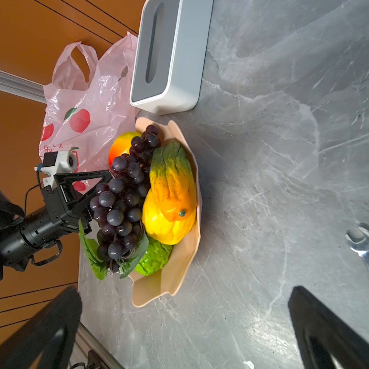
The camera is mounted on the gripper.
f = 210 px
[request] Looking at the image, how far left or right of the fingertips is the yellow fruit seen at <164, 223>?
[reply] left by 2.7 centimeters
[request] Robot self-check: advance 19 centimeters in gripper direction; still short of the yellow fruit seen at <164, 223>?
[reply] no
